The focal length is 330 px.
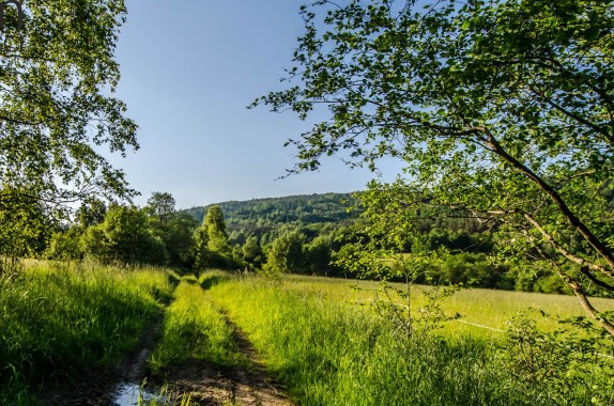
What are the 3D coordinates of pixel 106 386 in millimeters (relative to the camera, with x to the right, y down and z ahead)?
(-2942, 2686, 4058)

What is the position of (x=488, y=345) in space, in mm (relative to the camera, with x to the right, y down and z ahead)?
(2656, 2266, 5554)

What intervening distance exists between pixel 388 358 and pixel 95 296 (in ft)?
21.0

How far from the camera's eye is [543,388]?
13.5 feet

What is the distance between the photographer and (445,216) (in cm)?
492

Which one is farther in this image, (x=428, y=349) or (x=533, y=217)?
(x=428, y=349)

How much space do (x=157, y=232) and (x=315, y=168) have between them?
46402 mm

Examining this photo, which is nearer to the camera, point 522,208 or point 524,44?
point 524,44

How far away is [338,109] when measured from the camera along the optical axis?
3.75 meters

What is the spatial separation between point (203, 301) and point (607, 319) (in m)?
10.6

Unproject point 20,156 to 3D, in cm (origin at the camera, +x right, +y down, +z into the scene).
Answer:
(-473, -77, 468)

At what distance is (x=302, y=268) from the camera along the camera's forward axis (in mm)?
62672

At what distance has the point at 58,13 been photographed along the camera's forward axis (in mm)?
5232

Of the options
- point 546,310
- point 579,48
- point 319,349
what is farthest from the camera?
point 546,310

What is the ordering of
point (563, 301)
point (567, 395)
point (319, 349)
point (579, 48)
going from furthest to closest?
point (563, 301)
point (319, 349)
point (567, 395)
point (579, 48)

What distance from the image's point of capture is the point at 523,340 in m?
4.76

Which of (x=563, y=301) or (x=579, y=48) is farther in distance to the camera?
(x=563, y=301)

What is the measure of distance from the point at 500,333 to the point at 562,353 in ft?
13.7

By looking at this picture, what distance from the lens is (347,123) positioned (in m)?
3.81

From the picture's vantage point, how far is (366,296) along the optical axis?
9.14 m

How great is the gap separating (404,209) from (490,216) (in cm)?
98

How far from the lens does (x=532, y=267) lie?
458 cm

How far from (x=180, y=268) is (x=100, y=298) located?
122ft
